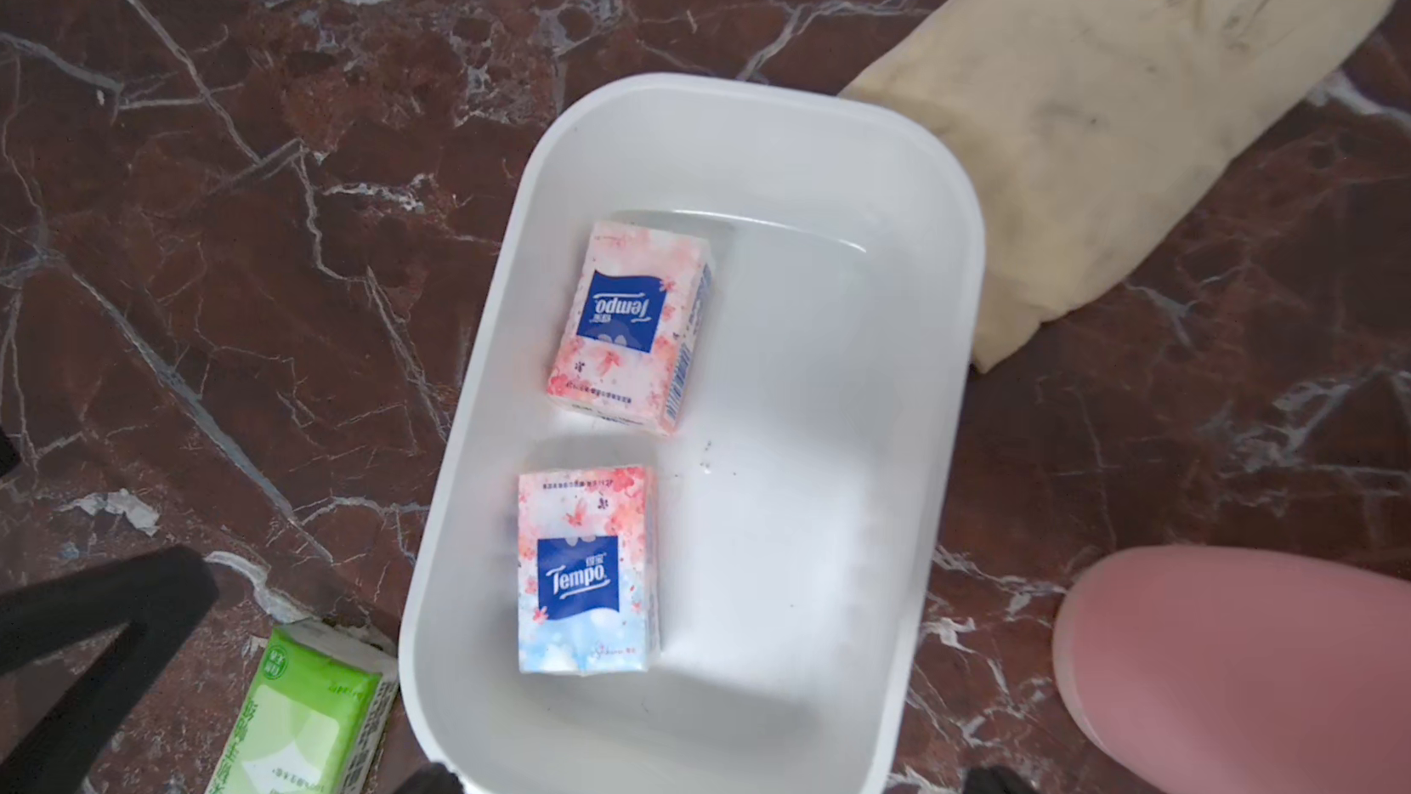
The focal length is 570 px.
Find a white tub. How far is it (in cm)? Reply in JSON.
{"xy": [710, 766], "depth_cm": 22.9}
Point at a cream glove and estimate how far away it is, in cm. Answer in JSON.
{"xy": [1101, 68], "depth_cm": 25.4}
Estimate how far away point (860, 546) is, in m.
0.23
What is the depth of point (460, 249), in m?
0.28
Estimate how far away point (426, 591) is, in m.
0.20
